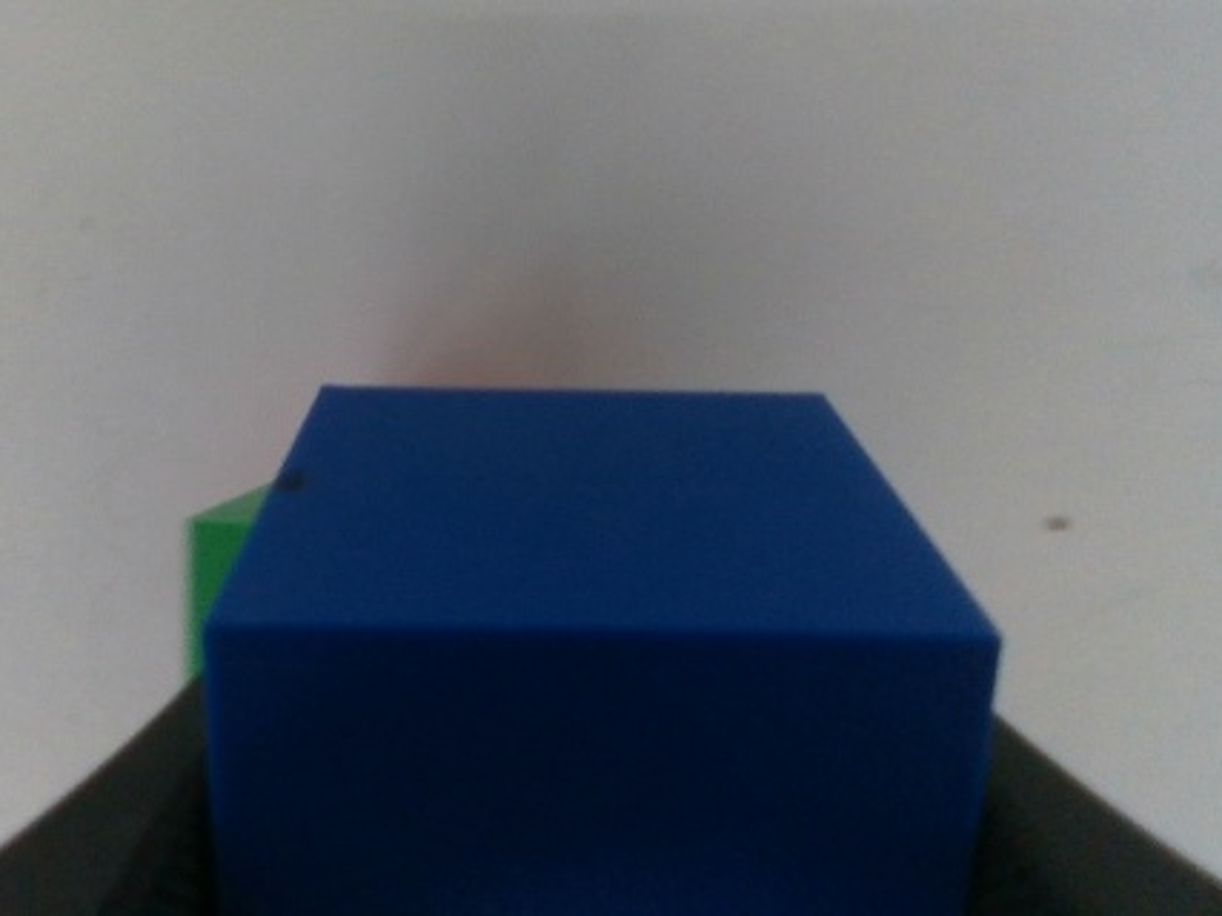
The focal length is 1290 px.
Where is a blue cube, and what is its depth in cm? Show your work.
Pixel: (602, 645)
Edge pixels: (207, 651), (997, 651)
Size in the image = 997 - 207 = 790 px
Real size ≈ 5.7 cm
Depth = focal length * real size / size in the image = 1290 * 5.7 / 790 = 9.3 cm
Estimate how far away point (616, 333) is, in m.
0.279
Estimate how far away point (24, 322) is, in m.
0.297
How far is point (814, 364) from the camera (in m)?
0.274
